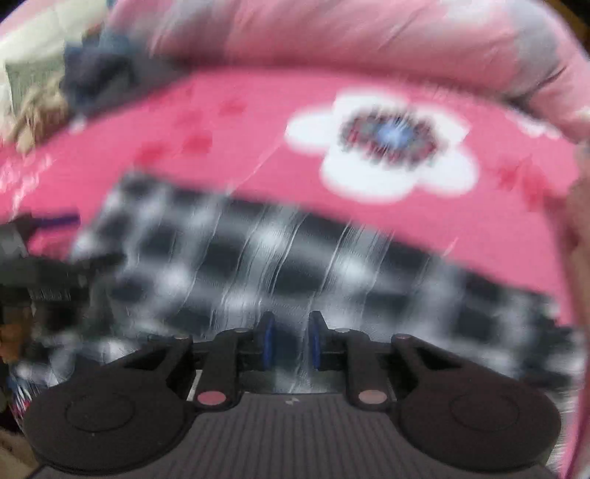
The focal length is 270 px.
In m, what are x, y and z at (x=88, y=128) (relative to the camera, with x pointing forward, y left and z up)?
(0.385, 0.391, 0.241)

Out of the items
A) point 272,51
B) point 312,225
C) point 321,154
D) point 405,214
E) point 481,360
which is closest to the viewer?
point 481,360

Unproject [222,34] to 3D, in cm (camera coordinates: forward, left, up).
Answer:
(38.5, 12.9, 40.9)

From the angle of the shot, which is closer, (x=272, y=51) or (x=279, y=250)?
(x=279, y=250)

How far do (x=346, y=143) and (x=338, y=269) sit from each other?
18.3 centimetres

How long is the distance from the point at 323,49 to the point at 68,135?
0.522 metres

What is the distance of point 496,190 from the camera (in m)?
0.259

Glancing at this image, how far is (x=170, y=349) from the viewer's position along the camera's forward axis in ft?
0.247

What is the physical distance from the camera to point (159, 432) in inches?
1.69

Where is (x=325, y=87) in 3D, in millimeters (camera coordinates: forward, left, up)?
(368, -52, 254)

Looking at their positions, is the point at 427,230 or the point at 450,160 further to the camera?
the point at 450,160

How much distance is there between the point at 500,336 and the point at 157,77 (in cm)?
64.4

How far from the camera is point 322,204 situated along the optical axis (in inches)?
9.89

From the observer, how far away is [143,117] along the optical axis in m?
0.371

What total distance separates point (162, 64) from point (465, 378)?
0.647m

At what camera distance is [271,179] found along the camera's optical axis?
273mm

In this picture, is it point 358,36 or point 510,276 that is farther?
point 358,36

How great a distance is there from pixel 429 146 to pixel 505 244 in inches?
5.96

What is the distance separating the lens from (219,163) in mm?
294

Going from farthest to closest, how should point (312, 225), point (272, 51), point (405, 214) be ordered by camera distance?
point (272, 51)
point (405, 214)
point (312, 225)

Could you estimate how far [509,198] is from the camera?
0.252m

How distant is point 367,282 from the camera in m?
0.176

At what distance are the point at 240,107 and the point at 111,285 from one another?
298mm
